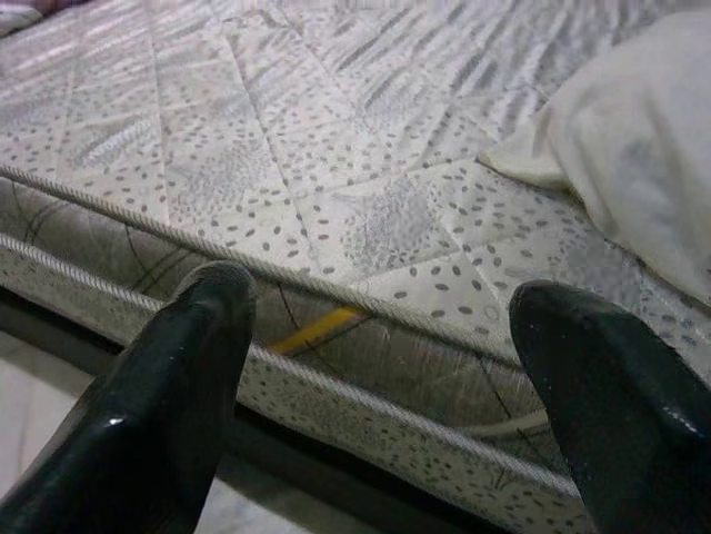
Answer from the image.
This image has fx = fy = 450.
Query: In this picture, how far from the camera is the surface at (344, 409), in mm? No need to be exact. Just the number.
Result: 357
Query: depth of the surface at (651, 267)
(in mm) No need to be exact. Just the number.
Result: 307
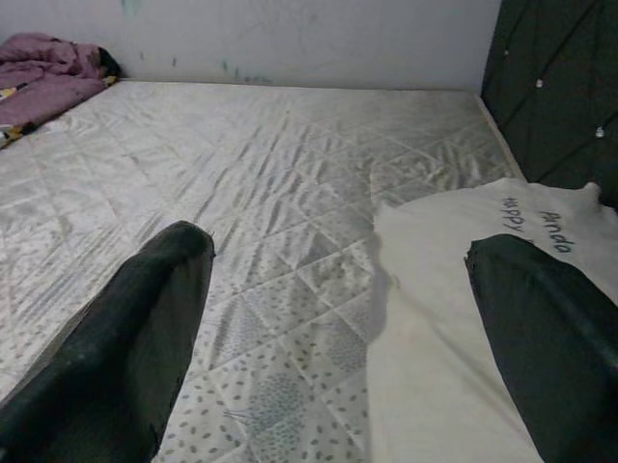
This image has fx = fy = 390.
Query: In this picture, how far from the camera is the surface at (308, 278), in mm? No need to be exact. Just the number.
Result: 625
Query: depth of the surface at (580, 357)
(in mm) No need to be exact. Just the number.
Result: 64
